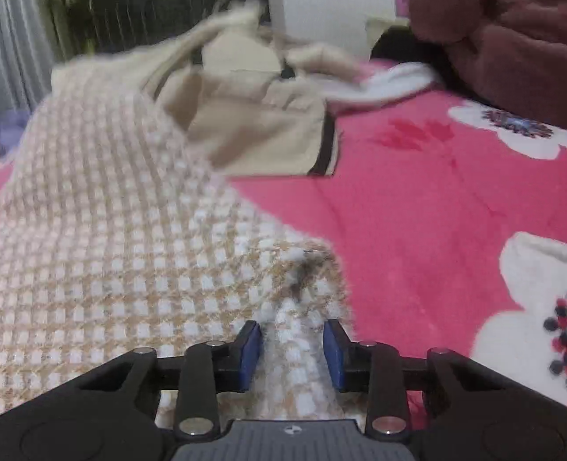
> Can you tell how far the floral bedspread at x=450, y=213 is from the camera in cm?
23.5 centimetres
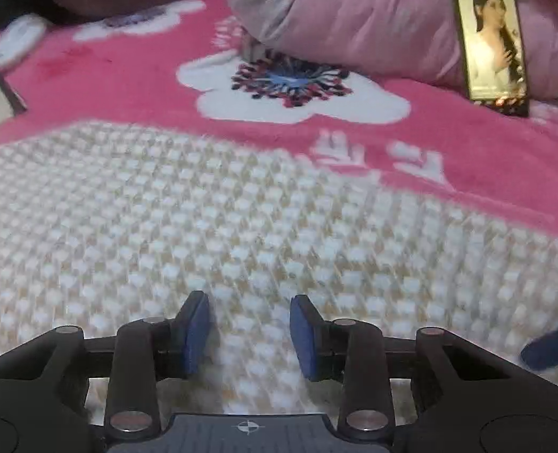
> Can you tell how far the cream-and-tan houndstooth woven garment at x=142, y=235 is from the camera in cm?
18.9 centimetres
